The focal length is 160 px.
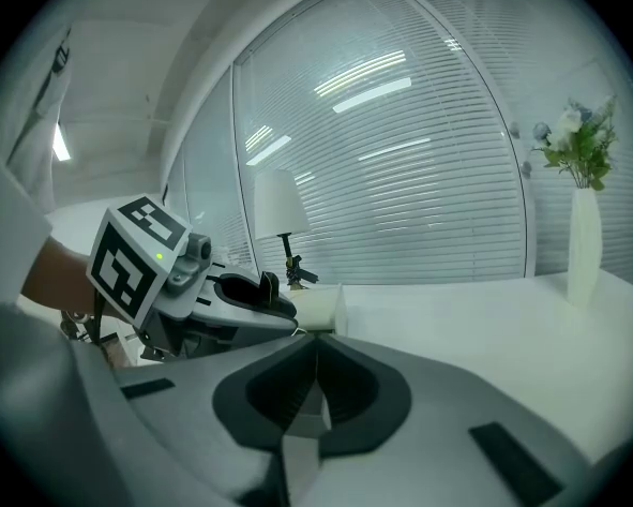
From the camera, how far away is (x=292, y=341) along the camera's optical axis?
9.8 centimetres

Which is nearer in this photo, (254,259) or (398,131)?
(398,131)

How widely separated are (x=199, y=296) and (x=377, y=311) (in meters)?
0.34

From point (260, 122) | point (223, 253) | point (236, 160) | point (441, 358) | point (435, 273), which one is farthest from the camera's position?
point (223, 253)

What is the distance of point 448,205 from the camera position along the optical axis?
34.8 cm

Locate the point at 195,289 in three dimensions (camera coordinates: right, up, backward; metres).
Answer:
(-0.100, -0.031, -0.115)

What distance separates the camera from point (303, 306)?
0.28 metres

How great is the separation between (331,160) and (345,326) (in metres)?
0.50

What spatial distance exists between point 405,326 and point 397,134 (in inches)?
19.22

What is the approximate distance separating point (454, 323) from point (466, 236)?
251mm

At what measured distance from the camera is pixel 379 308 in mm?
356

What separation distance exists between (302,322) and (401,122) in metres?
0.55

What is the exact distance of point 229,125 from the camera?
76.5 cm

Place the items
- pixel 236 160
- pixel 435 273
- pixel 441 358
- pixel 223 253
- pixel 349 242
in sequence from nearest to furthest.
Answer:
1. pixel 441 358
2. pixel 435 273
3. pixel 349 242
4. pixel 236 160
5. pixel 223 253

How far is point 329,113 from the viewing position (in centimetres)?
45.5

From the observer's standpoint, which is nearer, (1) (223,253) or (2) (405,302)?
(2) (405,302)

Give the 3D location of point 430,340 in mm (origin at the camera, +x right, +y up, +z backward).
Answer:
(182, -140, -212)

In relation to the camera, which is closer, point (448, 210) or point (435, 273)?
point (448, 210)

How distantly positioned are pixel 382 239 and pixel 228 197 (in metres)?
0.90

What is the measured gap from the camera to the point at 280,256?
0.73 m

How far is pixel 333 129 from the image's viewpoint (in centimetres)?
46.5

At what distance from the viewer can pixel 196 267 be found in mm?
122

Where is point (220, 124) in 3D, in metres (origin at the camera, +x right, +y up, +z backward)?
(-0.655, 0.874, -0.827)
